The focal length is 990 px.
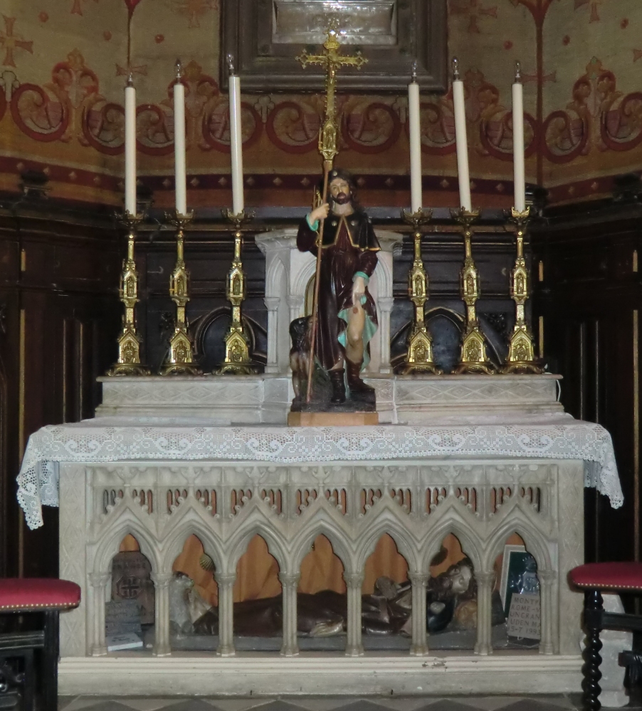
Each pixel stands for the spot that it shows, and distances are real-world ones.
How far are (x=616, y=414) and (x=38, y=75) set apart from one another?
12.1 ft

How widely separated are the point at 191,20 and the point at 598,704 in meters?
4.35

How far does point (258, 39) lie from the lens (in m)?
5.82

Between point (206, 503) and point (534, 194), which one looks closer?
point (206, 503)

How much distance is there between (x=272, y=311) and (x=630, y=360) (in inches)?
75.4

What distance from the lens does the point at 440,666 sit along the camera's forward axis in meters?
4.30

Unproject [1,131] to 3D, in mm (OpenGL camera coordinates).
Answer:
(-1729, 1210, -5375)

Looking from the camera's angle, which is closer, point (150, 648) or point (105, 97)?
point (150, 648)

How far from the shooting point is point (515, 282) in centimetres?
490

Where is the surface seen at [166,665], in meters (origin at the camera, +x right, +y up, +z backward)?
(-0.67, -1.34, -4.29)

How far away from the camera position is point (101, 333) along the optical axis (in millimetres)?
5633

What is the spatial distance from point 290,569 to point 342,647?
1.69 ft

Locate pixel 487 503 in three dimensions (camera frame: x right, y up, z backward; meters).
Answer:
(0.74, -0.65, -4.38)

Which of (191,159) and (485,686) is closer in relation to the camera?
(485,686)

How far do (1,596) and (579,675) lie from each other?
2430 mm

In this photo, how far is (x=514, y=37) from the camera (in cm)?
598

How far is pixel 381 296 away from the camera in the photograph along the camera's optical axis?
4965 mm

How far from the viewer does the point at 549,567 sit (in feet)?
14.3

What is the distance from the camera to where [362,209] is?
4.56m

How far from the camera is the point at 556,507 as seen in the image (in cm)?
436

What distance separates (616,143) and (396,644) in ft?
9.87
